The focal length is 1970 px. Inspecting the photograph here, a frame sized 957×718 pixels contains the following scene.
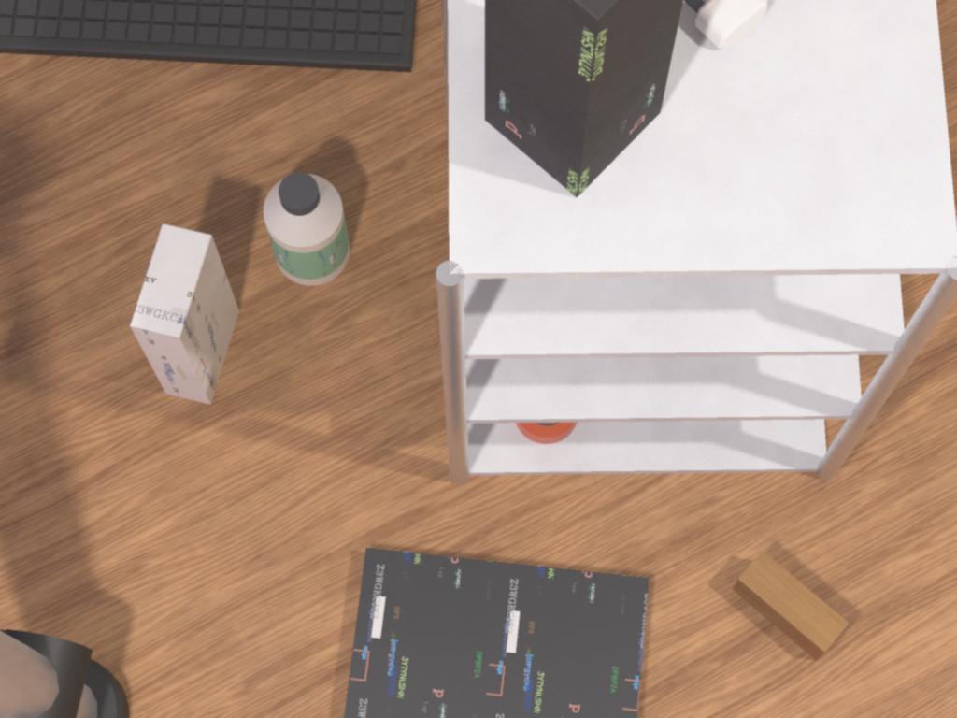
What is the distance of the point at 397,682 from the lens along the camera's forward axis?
1459 millimetres

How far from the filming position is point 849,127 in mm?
1121

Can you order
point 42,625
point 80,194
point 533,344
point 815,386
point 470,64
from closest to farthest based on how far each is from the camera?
point 470,64 < point 533,344 < point 815,386 < point 42,625 < point 80,194

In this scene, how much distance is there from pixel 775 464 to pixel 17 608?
591mm

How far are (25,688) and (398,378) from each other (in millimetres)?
416

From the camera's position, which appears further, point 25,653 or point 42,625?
point 42,625

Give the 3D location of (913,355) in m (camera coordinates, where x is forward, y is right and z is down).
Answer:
(1.223, 0.271, -0.002)

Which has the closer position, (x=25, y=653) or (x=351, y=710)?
(x=25, y=653)

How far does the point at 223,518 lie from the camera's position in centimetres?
151.7

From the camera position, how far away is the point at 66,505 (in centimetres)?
152.0

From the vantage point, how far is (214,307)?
4.834 ft

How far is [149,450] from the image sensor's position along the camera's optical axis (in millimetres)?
1533

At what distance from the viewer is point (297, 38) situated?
162.3 cm

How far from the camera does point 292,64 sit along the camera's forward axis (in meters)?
1.628

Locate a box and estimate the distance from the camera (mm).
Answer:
[185,313], 1390 mm

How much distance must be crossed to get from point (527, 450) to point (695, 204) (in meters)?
0.453

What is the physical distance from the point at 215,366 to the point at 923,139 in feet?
2.054

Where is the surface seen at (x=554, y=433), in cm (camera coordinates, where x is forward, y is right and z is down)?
(150.8, 5.8, 5.7)
